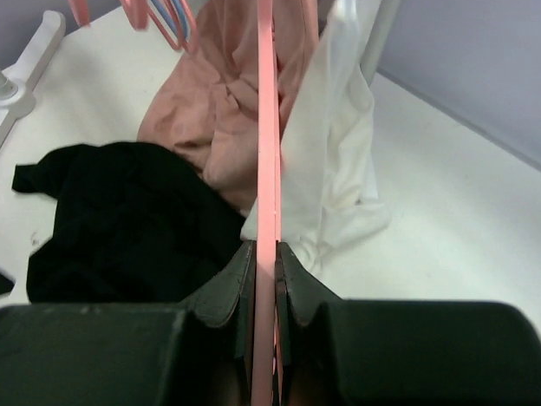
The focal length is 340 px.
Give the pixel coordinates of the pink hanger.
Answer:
[266, 150]

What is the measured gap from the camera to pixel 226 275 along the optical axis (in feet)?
0.333

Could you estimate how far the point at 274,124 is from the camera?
145 mm

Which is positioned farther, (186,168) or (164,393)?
(186,168)

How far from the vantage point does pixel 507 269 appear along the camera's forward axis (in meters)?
0.449

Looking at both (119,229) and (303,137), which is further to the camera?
(119,229)

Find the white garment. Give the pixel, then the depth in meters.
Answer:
(337, 150), 0.456 meters

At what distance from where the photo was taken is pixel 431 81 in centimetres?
57.3

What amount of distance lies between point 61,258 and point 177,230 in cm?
11.9

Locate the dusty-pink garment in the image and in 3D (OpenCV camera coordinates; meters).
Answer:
[224, 124], at (-0.057, -0.099, 0.428)

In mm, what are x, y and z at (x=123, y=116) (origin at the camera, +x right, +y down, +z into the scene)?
(-220, -129, 505)

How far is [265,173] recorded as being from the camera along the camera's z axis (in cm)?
13.5

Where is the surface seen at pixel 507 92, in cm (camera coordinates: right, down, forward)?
(35.3, -16.5, 50.8)

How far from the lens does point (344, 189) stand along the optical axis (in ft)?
1.360

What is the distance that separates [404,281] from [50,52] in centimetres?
63.5

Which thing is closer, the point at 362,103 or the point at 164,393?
the point at 164,393

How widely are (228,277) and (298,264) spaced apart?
0.025 m

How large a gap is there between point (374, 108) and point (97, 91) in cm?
44.2

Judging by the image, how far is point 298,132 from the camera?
0.765 ft

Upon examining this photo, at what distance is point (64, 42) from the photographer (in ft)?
1.852
